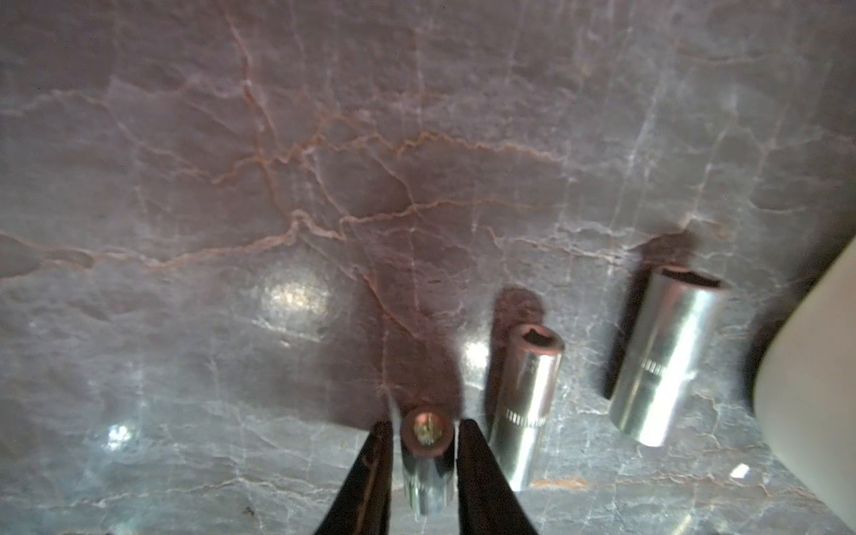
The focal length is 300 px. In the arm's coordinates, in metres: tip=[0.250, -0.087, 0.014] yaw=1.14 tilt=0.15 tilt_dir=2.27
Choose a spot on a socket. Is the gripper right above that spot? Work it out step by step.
Socket: pixel (426, 462)
Spot straight below the gripper: (425, 435)
Gap right in the image ≈ 0.000 m
Gap up in the image ≈ 0.001 m
Image right, in the arm's axes = (cos(yaw), sin(yaw)) = (cos(1.14), sin(1.14)) = (0.418, 0.909)
Image up, in the arm's axes = (-sin(yaw), cos(yaw)) = (-0.909, 0.418)
Move = gap right · image right + gap up · image up = 0.000 · (0.418, 0.909) + 0.001 · (-0.909, 0.418) = (-0.001, 0.000) m
New position = tip + move = (0.250, -0.087) + (-0.001, 0.000) = (0.249, -0.087) m
Distance to move = √((-0.001)² + 0.000²) = 0.001 m
Lined up (within 0.02 m)? 0.001 < 0.02, so yes
